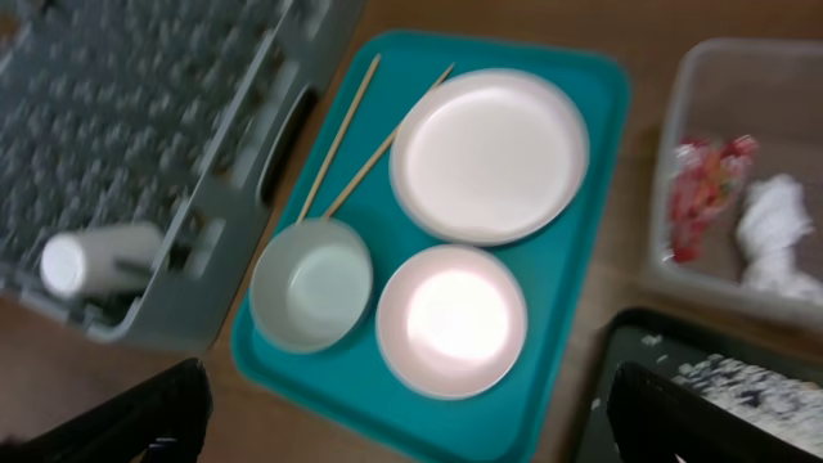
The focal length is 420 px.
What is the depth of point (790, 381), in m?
0.308
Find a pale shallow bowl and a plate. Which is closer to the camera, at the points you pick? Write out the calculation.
Pale shallow bowl: at (453, 302), depth: about 36.9 cm
Plate: at (490, 149), depth: about 42.1 cm
Compare the depths: 36.9 < 42.1
Answer: pale shallow bowl
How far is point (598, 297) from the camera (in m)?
0.359
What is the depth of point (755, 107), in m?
0.339
